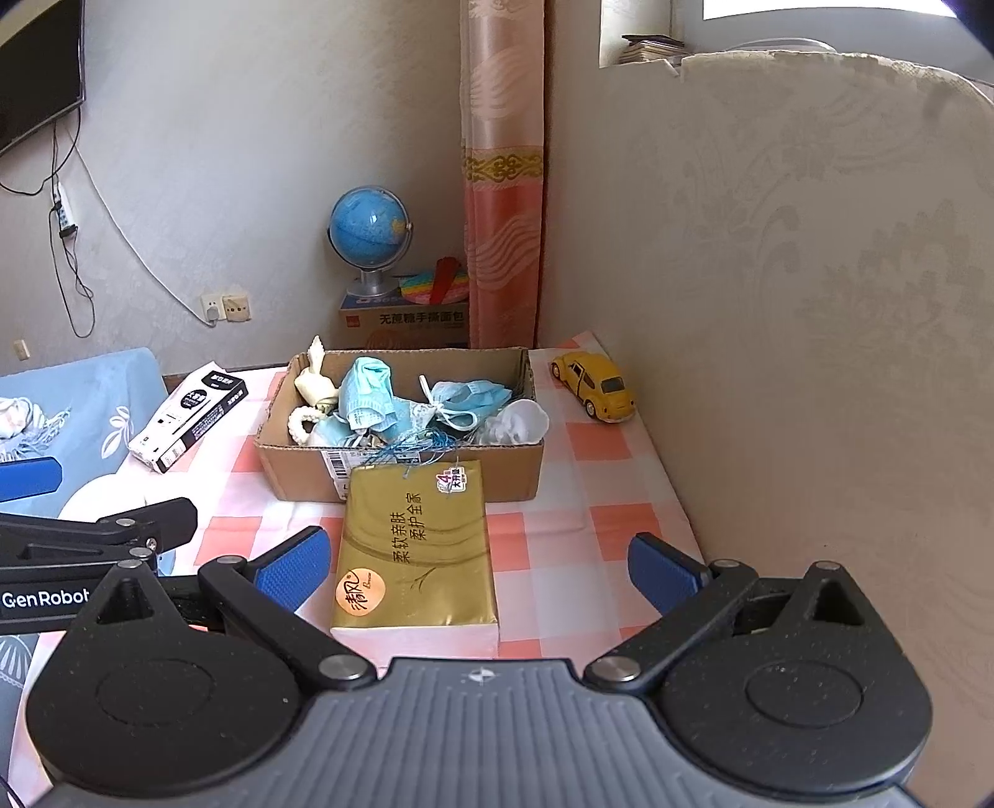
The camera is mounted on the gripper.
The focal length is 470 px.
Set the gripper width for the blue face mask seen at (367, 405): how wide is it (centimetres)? 4.4 centimetres, roughly.
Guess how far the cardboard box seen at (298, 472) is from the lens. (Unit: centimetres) The cardboard box seen at (298, 472) sits about 35.1 centimetres away.
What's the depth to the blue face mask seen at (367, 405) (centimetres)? Roughly 34.9 centimetres.
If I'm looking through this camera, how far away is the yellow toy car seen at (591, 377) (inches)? Depth: 18.2 inches.
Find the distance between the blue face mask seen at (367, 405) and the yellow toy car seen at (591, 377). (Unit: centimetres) That's roughly 23.2 centimetres.
